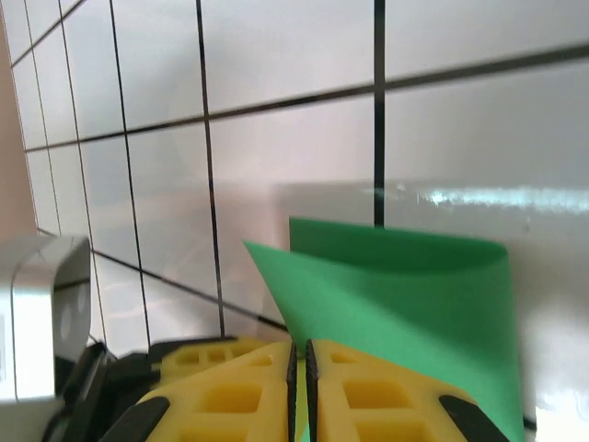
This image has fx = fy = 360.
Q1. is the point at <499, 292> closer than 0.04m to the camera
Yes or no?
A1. No

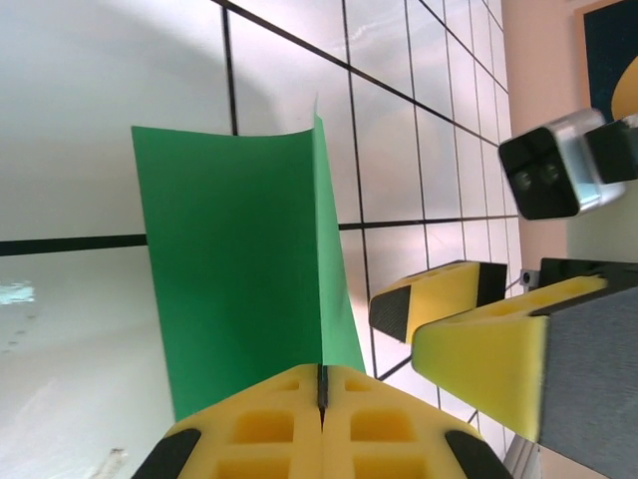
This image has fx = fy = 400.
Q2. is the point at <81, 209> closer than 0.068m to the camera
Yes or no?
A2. No

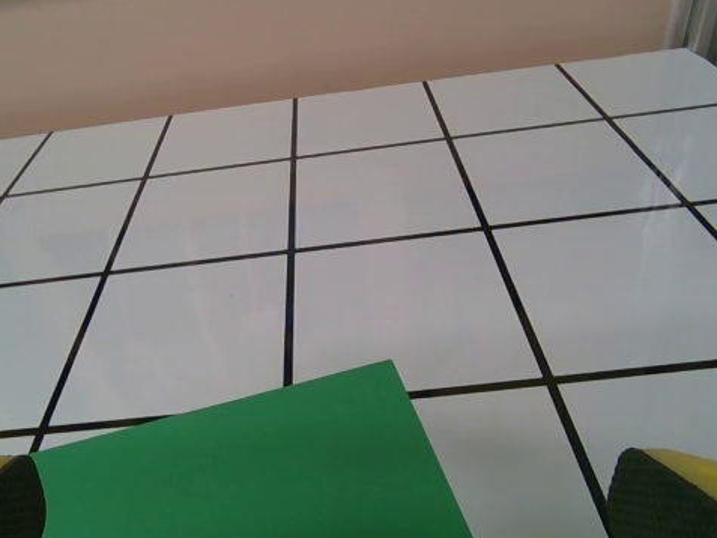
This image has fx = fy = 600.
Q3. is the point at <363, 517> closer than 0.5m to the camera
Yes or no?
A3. Yes

